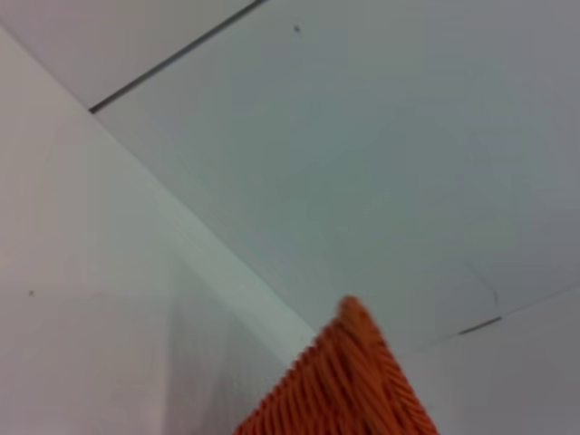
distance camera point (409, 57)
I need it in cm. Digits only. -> 33.6
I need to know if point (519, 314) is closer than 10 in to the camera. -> no
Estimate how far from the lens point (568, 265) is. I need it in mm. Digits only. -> 474
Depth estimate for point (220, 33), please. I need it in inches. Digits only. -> 13.0
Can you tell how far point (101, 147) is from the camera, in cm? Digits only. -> 36.2
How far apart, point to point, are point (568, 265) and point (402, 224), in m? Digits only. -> 0.154
